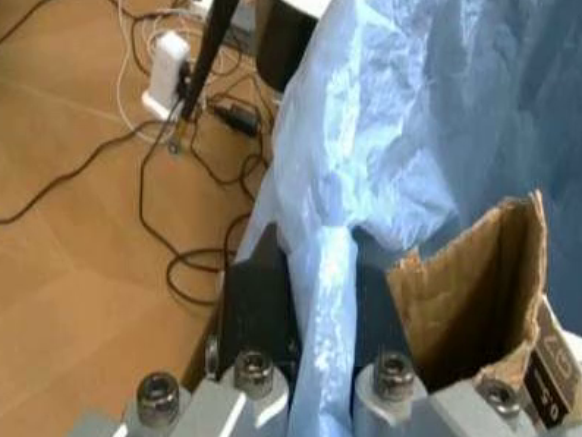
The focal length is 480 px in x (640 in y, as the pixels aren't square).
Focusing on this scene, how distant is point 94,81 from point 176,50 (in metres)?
0.247

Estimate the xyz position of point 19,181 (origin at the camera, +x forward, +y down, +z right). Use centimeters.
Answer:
(100.8, -6.2, -59.6)

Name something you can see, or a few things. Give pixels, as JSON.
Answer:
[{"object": "crinkly blue liner", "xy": [320, 338]}]

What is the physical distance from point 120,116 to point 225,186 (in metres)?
0.308

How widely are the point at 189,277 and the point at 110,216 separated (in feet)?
0.689

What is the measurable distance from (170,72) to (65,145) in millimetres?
299

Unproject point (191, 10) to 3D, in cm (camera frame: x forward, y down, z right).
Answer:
(161.0, -52.4, -33.6)

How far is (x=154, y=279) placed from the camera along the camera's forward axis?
1024 millimetres

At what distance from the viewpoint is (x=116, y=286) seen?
97.4 centimetres

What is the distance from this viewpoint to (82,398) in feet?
2.719

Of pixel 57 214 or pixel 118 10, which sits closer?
pixel 57 214

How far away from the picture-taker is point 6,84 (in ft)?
3.716

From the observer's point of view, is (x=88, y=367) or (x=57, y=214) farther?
(x=57, y=214)

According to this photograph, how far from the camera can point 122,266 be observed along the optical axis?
1.004 meters

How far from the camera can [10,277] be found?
88.9cm

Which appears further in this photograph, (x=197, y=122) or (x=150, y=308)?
(x=197, y=122)

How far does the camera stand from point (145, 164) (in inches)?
46.54

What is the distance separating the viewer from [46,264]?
93.4cm
